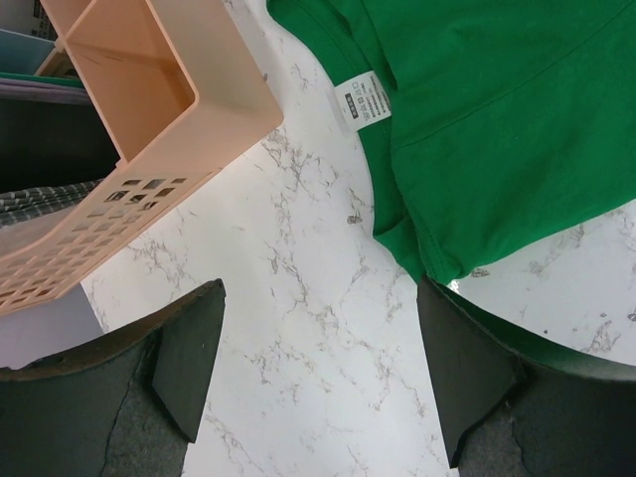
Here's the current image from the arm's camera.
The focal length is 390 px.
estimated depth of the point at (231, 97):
21.8 cm
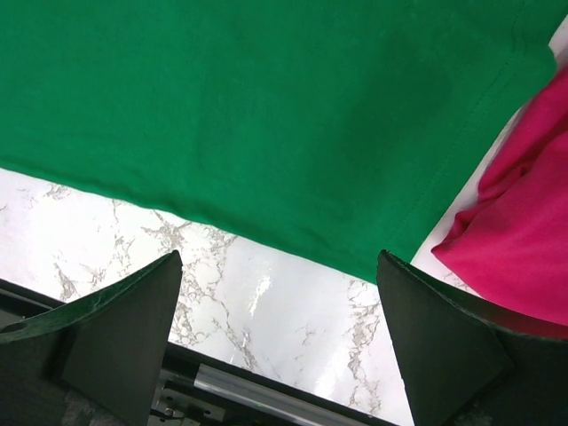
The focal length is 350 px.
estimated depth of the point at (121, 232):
27.1 cm
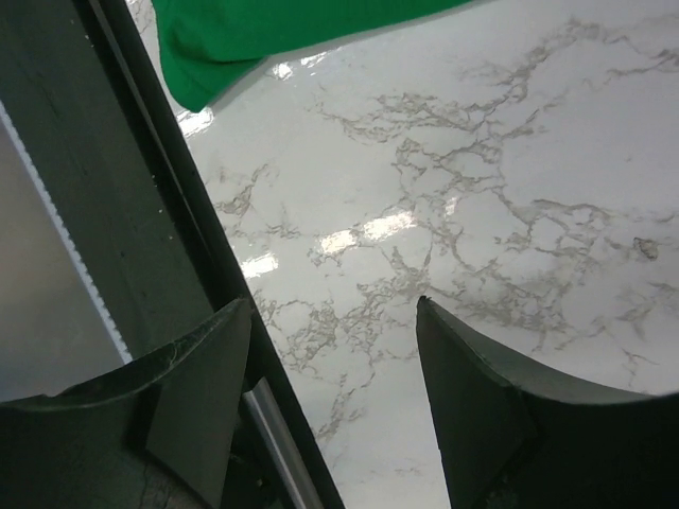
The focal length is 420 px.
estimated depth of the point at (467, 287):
22.8 cm
